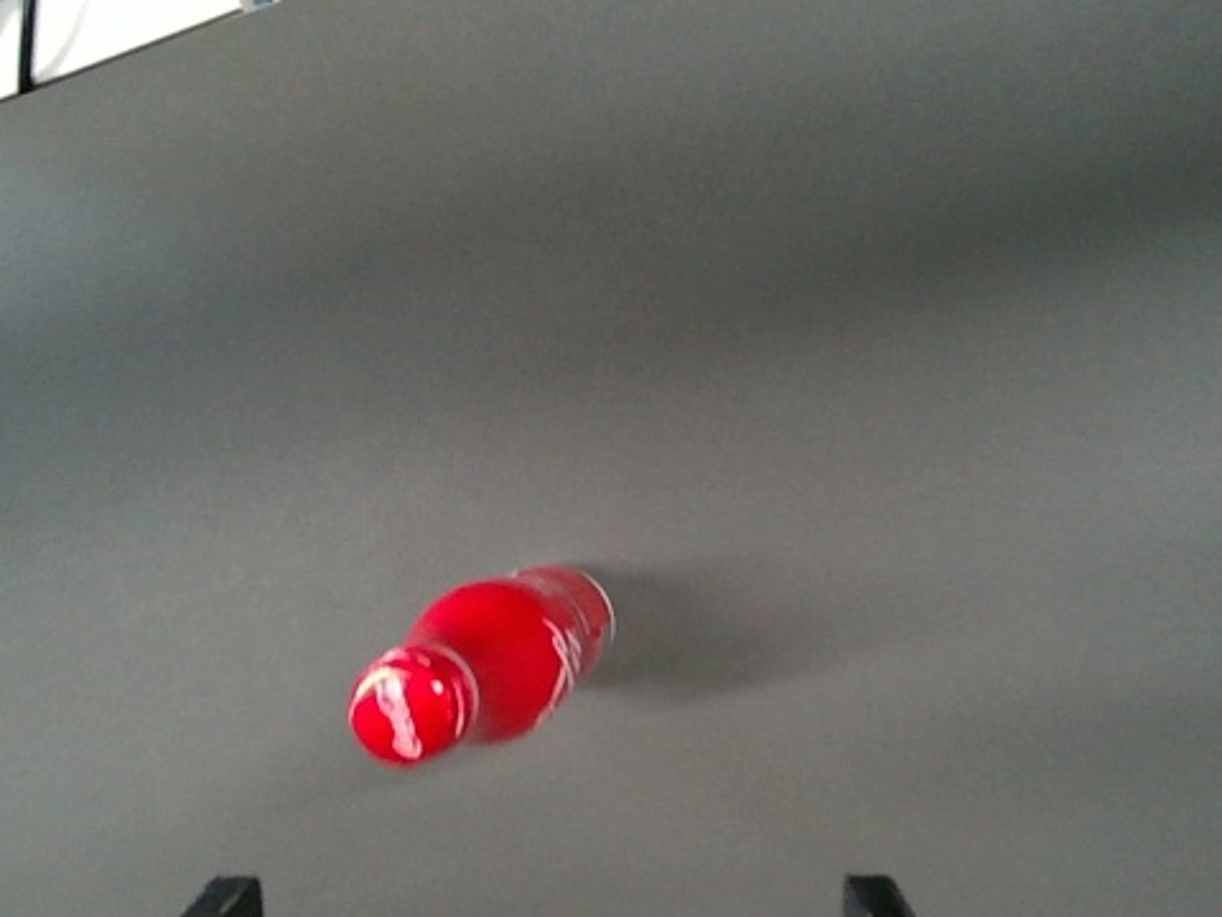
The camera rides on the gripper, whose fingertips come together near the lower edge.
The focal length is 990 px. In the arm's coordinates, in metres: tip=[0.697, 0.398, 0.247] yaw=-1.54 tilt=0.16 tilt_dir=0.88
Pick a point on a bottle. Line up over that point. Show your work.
Bottle: pixel (500, 650)
Going straight down, the gripper lands at: (662, 671)
Error right in the image: about -0.035 m
Error up in the image: about 0.025 m
Image right, in the arm's axes = (cos(yaw), sin(yaw)) = (cos(-1.54), sin(-1.54)) = (0.031, -1.000)
Image up, in the arm's axes = (-sin(yaw), cos(yaw)) = (1.000, 0.031)
Move = error right * image right + error up * image up = -0.035 * (0.031, -1.000) + 0.025 * (1.000, 0.031) = (0.024, 0.036) m
New position = tip + move = (0.697, 0.398) + (0.024, 0.036) = (0.721, 0.434) m
Distance to move = sqrt(0.024^2 + 0.036^2) = 0.043 m
Lined up to begin with (within 0.02 m)? 0.043 >= 0.02, so no
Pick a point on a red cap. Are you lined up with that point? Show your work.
Red cap: pixel (416, 696)
Going straight down, the gripper lands at: (662, 671)
Error right in the image: about -0.046 m
Error up in the image: about 0.018 m, after correcting for the viewing angle (in raw pixels, the point is below the landing spot)
Image right, in the arm's axes = (cos(yaw), sin(yaw)) = (cos(-1.54), sin(-1.54)) = (0.031, -1.000)
Image up, in the arm's axes = (-sin(yaw), cos(yaw)) = (1.000, 0.031)
Move = error right * image right + error up * image up = -0.046 * (0.031, -1.000) + 0.018 * (1.000, 0.031) = (0.017, 0.047) m
New position = tip + move = (0.697, 0.398) + (0.017, 0.047) = (0.714, 0.445) m
Distance to move = sqrt(0.017^2 + 0.047^2) = 0.050 m
Lined up (within 0.02 m)? 0.050 >= 0.02, so no
